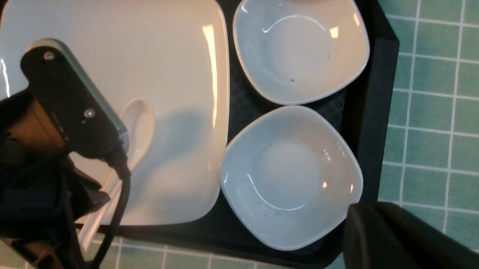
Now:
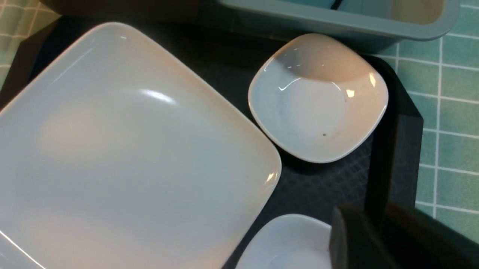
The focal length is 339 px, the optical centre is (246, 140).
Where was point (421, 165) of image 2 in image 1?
[395, 89]
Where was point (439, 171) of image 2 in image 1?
[413, 94]
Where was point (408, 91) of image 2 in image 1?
[387, 15]
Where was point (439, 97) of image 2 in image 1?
[417, 19]
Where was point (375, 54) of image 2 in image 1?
out of view
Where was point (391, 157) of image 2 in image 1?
[366, 82]
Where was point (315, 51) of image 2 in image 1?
out of view
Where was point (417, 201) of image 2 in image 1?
[391, 124]
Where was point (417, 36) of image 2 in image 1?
out of view
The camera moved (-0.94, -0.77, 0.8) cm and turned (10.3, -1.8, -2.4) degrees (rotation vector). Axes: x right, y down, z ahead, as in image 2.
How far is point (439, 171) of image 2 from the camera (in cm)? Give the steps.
Match in image 1: (413, 94)
Lens distortion: small
With the camera's turn undone = (413, 94) rotated by (-10.3, 1.8, 2.4) degrees = (426, 162)
Shift in x = 426 - 439 = -13 px
Pixels from centre = 426 - 246 = 180 px
Depth = (focal length · move right - pixels from centre · move ahead) / shift = (339 · (-0.94) - 180 · 0.8) / (-13) = (-318.66 - 144) / (-13) = -462.66 / (-13) = 35.6 cm
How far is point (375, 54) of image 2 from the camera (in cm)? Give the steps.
Match in image 1: out of view, so can't triangulate
Depth ≈ 39.1 cm
